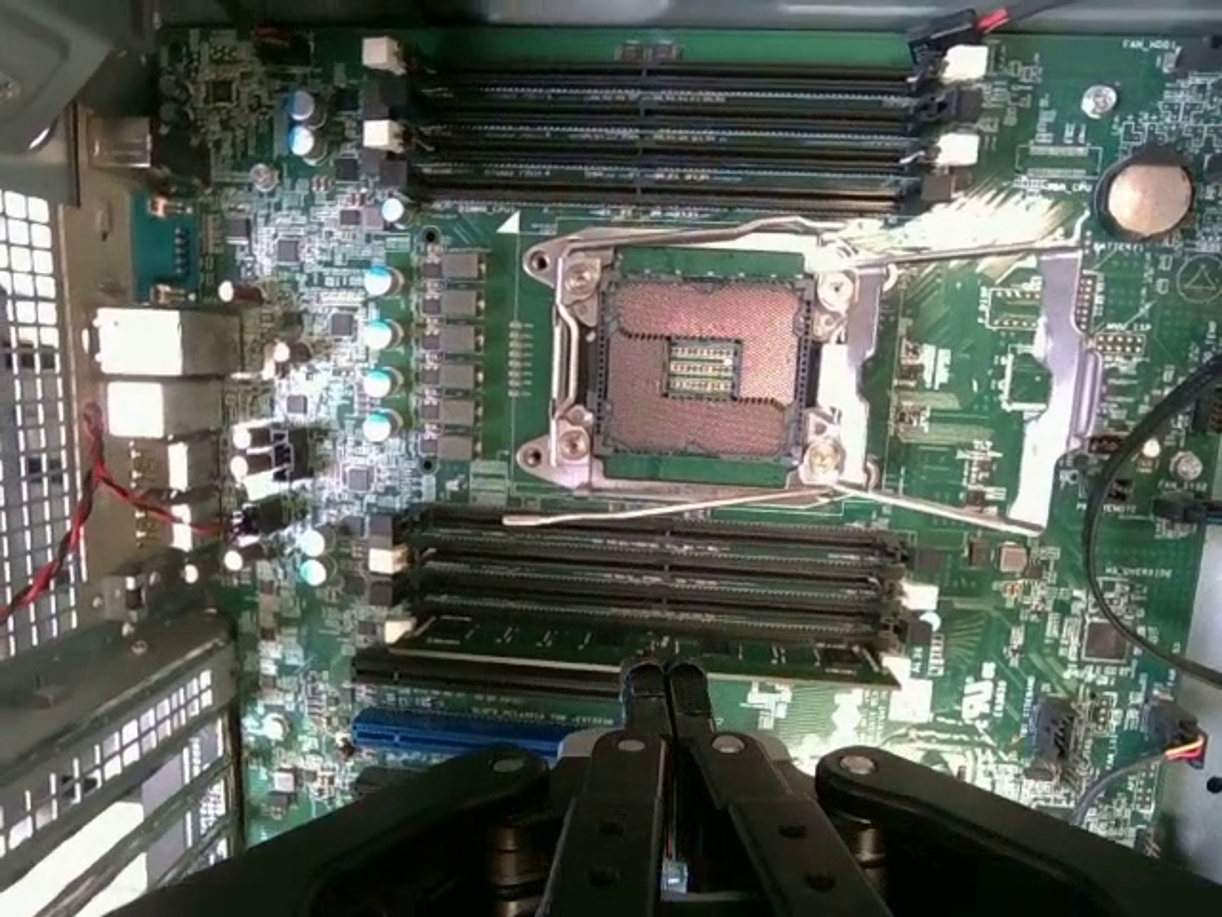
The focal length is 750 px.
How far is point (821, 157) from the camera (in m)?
0.20
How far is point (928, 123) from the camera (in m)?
0.19
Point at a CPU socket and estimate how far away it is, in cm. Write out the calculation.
Position in the image: (697, 365)
Edge pixels: (594, 365), (806, 372)
Size in pixels = √((806 - 594)² + (372 - 365)²) = 212 px
True size ≈ 5.9 cm
Depth = focal length × true size / size in pixels = 750 × 5.9 / 212 = 20.9 cm
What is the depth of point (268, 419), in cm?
22.8
